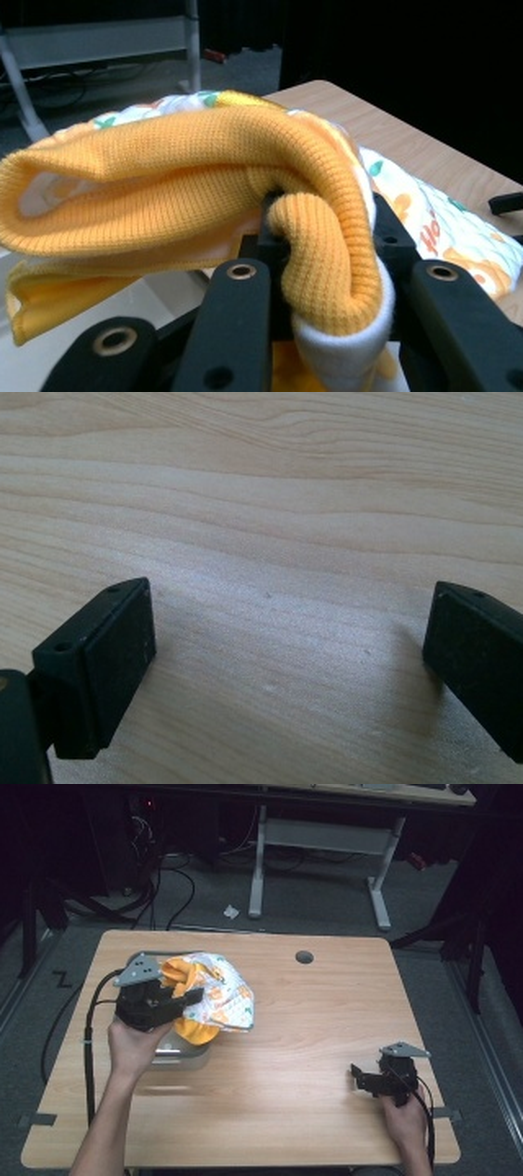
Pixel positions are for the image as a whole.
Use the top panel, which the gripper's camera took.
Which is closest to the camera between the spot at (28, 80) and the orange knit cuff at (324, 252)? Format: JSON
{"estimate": "orange knit cuff at (324, 252)"}

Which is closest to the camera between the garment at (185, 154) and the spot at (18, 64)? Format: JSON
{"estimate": "garment at (185, 154)"}

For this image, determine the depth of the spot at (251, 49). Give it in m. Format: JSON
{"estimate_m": 2.434}

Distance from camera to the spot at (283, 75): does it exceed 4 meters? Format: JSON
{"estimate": false}

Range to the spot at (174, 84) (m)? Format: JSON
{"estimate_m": 1.963}

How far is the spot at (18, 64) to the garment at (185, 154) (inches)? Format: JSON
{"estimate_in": 65.4}

